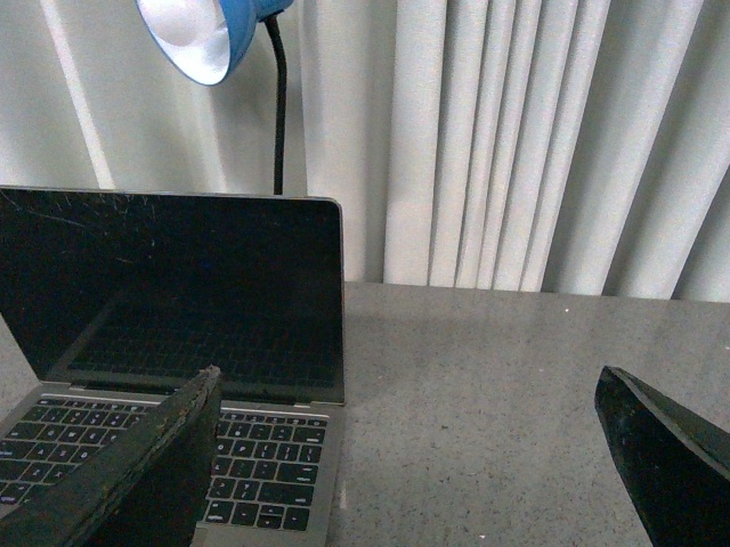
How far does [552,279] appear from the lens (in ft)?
2.106

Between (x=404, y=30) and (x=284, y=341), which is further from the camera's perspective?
(x=404, y=30)

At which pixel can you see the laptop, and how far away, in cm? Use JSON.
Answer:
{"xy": [172, 296], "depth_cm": 35.9}

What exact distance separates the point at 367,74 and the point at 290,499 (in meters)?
0.429

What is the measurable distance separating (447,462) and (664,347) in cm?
31.6

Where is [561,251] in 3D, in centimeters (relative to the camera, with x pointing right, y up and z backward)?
(26.7, 3.8, -61.6)

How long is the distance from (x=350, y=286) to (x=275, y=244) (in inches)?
11.95

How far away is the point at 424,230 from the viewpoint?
0.575 metres

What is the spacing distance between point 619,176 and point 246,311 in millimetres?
443

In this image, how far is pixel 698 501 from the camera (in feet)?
0.241

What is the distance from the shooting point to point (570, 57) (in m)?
0.450

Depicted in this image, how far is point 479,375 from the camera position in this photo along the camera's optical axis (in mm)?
474

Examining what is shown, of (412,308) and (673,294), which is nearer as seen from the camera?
(412,308)

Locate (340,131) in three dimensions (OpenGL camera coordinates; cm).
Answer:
(-2.9, 17.0, -52.1)

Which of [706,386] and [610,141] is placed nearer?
[706,386]

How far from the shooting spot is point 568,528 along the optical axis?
1.096 ft

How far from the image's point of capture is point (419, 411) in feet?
1.409

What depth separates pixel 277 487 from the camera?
0.351 meters
